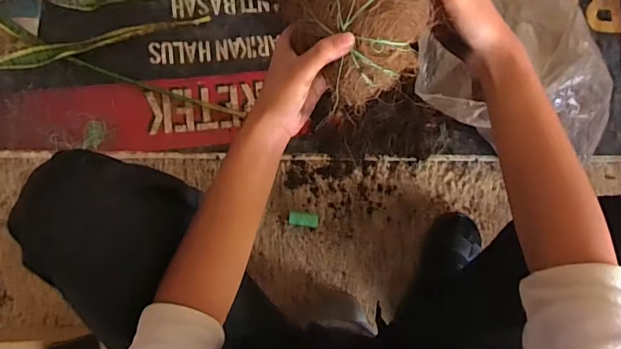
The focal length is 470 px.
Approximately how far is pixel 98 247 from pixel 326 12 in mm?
292

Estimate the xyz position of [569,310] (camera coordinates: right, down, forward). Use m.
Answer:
(0.189, 0.099, 0.341)

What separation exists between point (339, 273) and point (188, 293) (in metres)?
0.43

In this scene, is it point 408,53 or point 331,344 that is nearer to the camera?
point 408,53

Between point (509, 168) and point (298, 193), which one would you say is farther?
point (298, 193)

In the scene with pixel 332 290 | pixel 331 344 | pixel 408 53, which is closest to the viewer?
pixel 408 53

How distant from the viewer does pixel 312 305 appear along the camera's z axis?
0.81m

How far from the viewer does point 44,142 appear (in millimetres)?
804

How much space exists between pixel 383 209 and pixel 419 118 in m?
0.17

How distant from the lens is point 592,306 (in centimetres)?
33.2

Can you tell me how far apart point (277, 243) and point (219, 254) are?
39.4cm

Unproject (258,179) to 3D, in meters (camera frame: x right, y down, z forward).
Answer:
(-0.047, 0.004, 0.423)

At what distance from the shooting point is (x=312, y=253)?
2.681ft

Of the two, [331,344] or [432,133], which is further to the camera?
[432,133]

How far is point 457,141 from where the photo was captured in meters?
0.86

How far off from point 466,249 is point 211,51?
56.4 centimetres

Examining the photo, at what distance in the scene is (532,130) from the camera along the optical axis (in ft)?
1.29

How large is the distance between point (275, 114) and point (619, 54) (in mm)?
833

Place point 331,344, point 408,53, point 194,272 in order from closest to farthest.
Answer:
point 408,53 < point 194,272 < point 331,344

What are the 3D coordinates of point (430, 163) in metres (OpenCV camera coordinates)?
(0.218, -0.020, 0.852)

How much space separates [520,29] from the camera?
2.116 ft

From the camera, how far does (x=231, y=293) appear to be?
0.44 meters

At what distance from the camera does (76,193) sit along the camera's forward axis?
42.2cm
